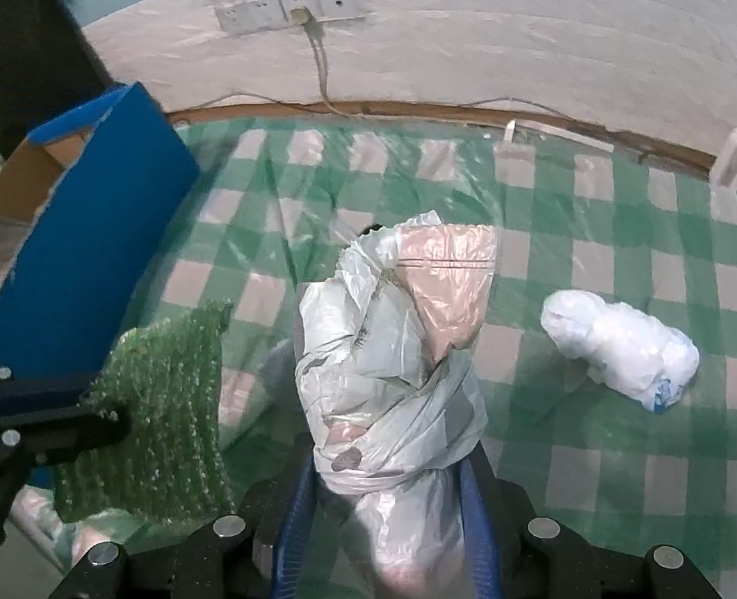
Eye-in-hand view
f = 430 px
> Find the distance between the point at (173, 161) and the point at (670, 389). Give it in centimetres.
Just about 40.1 cm.
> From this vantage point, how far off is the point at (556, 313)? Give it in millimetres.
About 221 mm from the camera.
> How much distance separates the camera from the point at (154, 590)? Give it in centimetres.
The point at (154, 590) sits about 5.9 cm away.
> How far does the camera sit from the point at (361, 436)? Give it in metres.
About 0.094 m from the camera.
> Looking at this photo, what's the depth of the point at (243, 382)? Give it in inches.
Depth: 10.2 in.
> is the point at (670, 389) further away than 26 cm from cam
no
